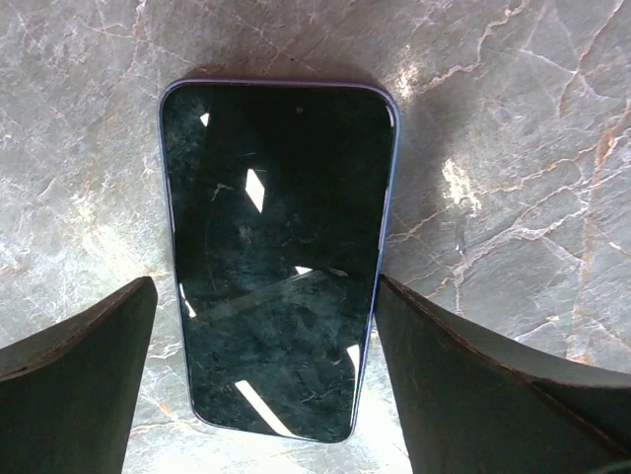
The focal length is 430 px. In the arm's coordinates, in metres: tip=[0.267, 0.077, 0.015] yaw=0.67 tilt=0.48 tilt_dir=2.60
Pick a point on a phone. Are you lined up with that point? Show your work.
Phone: at (278, 148)
Spot straight below the gripper: (264, 285)
Error right in the picture ≈ 0.005 m
Error up in the picture ≈ 0.048 m
Picture right, in the arm's axes = (cos(yaw), sin(yaw)) = (cos(0.67), sin(0.67)) = (0.784, 0.621)
Picture up, in the arm's axes = (-sin(yaw), cos(yaw)) = (-0.621, 0.784)
Move = error right × picture right + error up × picture up = 0.005 × (0.784, 0.621) + 0.048 × (-0.621, 0.784) = (-0.026, 0.041) m
Target = tip + move = (0.267, 0.077) + (-0.026, 0.041) = (0.241, 0.118) m
Length of the move = √((-0.026)² + 0.041²) = 0.049 m
Lined up (within 0.02 m)? 0.049 ≥ 0.02, so no
